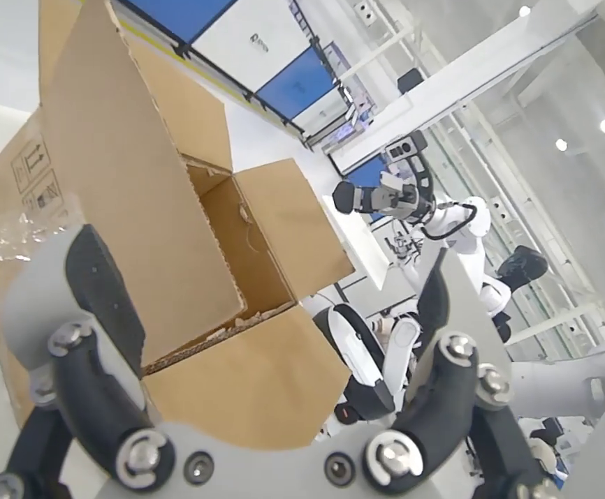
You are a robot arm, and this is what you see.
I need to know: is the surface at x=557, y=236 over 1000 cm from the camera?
No.
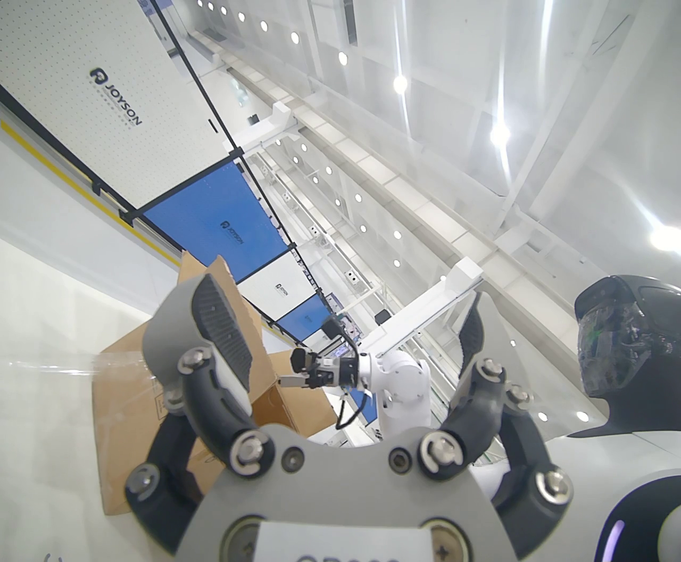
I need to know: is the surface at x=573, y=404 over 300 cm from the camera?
Yes.
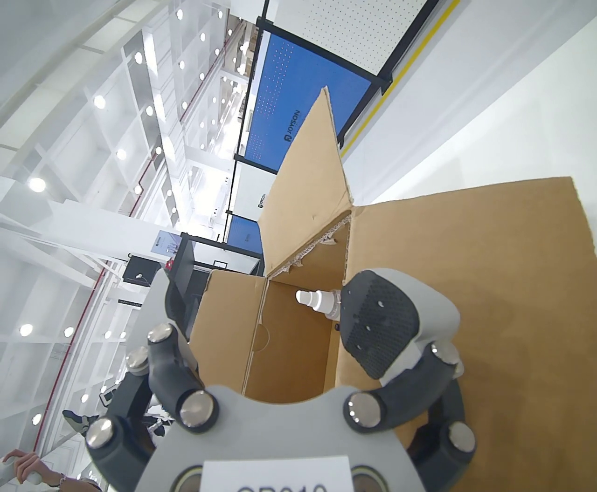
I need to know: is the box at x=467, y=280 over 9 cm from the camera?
Yes.
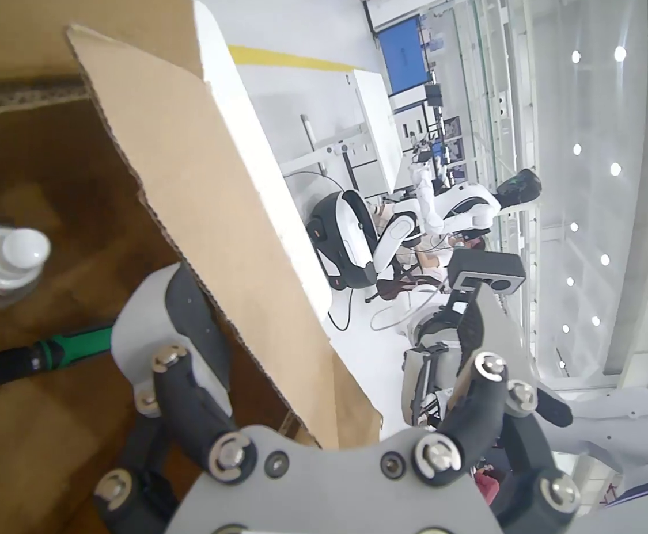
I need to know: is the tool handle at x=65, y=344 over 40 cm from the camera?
No.
